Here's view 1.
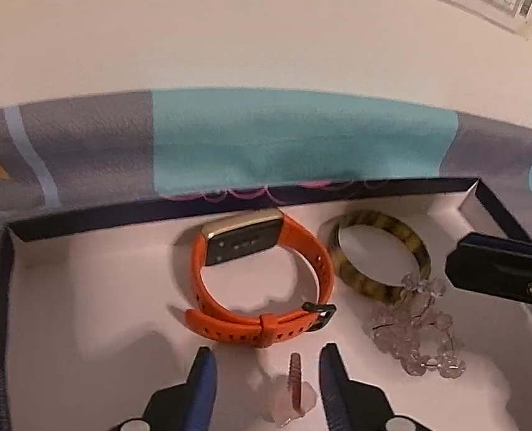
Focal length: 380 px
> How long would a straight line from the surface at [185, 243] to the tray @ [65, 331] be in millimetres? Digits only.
74
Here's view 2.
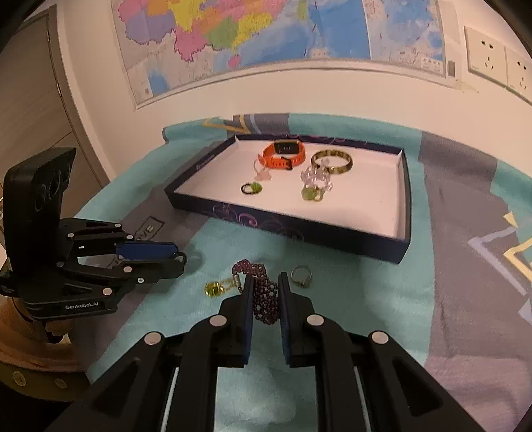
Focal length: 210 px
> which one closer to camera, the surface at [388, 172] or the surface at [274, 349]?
surface at [274, 349]
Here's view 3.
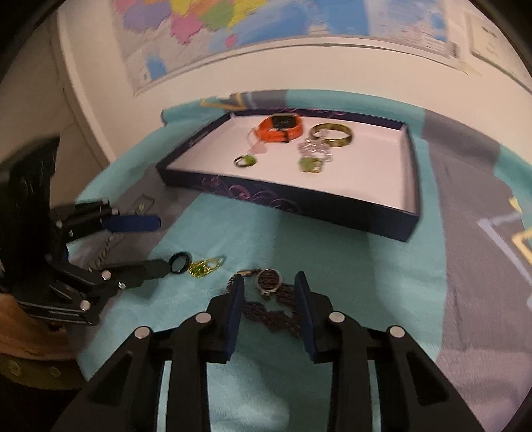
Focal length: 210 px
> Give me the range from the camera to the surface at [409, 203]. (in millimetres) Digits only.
149
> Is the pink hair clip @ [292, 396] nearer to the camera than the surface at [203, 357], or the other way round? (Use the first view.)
surface at [203, 357]
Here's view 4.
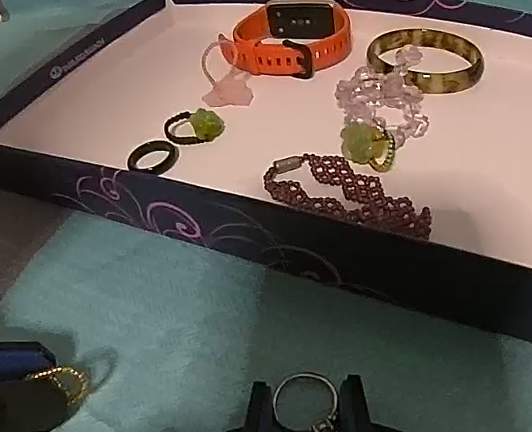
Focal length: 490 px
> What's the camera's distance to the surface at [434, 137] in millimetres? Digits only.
197
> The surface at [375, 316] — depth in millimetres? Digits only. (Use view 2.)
132
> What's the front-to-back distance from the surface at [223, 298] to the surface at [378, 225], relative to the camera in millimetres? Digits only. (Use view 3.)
44
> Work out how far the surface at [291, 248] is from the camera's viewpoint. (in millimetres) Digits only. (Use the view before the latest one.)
155
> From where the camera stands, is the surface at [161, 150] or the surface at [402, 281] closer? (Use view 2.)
surface at [402, 281]
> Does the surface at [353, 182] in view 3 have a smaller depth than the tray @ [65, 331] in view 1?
no
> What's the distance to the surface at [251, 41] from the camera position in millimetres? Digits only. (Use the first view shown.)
228
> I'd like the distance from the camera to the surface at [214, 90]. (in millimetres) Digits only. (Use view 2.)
442
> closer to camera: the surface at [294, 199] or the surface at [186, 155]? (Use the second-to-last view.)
surface at [294, 199]
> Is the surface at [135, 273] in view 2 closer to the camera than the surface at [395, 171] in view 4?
yes
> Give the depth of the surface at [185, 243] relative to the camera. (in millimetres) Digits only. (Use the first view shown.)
189
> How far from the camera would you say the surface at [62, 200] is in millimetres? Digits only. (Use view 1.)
228
